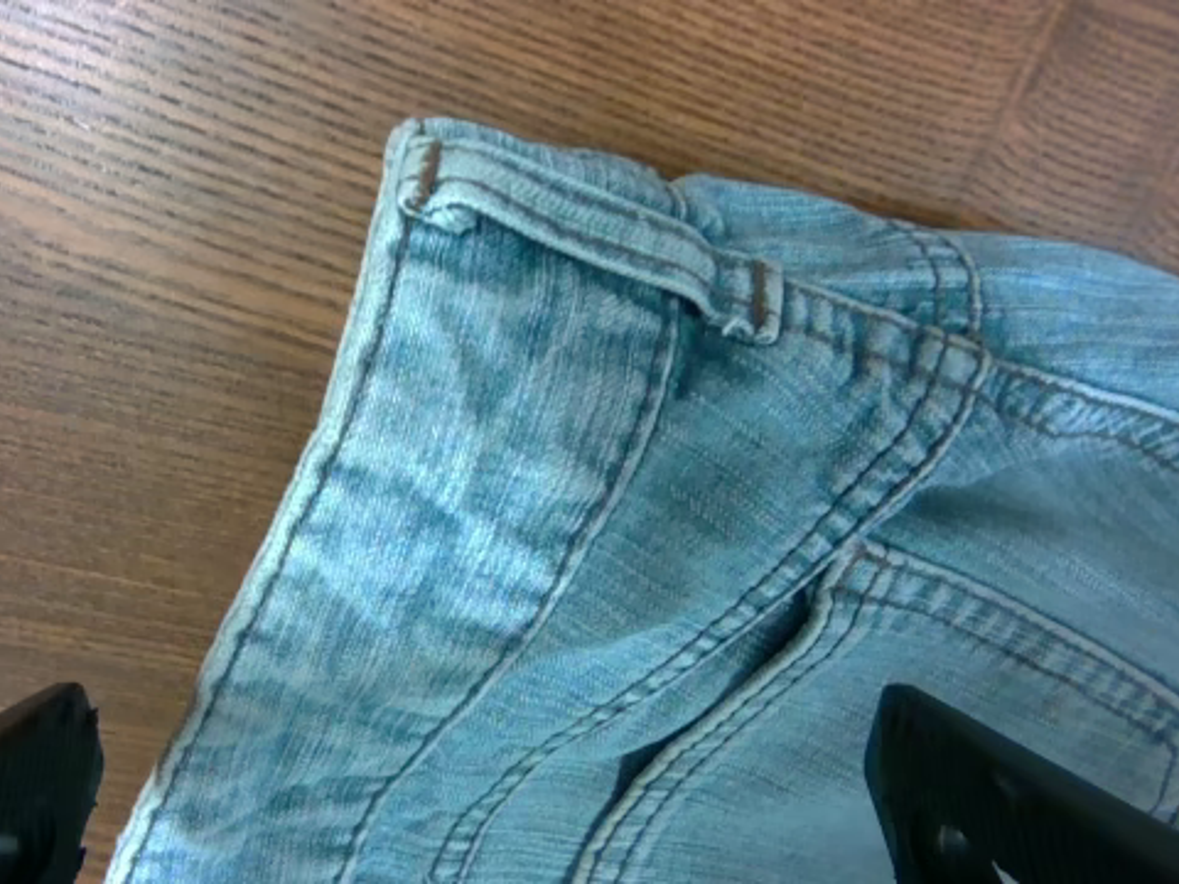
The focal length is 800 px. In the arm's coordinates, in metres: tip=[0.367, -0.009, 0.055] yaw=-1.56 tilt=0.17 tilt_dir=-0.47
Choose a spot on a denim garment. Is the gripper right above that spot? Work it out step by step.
Denim garment: at (770, 453)
Where the gripper would land: (469, 581)
Gap right in the picture: about 0.050 m
Gap up in the picture: about 0.018 m
Picture right, in the arm's axes = (cos(yaw), sin(yaw)) = (cos(-1.56), sin(-1.56)) = (0.011, -1.000)
Picture up, in the arm's axes = (-sin(yaw), cos(yaw)) = (1.000, 0.011)
Move = gap right * picture right + gap up * picture up = 0.050 * (0.011, -1.000) + 0.018 * (1.000, 0.011) = (0.019, -0.050) m
Goal = tip + move = (0.367, -0.009) + (0.019, -0.050) = (0.386, -0.059) m
Distance to move = sqrt(0.019^2 + (-0.050)^2) = 0.053 m
Lined up (within 0.02 m)? 0.053 >= 0.02, so no
